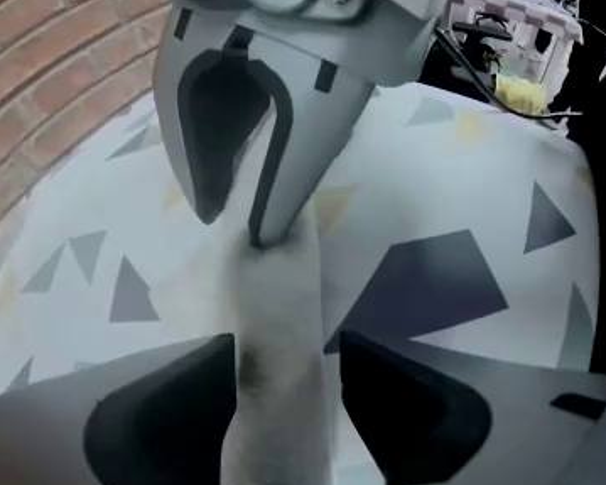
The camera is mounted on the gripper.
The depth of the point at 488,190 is 177 mm.
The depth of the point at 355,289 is 155 mm.
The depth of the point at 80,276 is 183 mm.
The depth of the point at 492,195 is 174 mm.
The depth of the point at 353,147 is 218 mm.
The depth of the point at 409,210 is 178 mm.
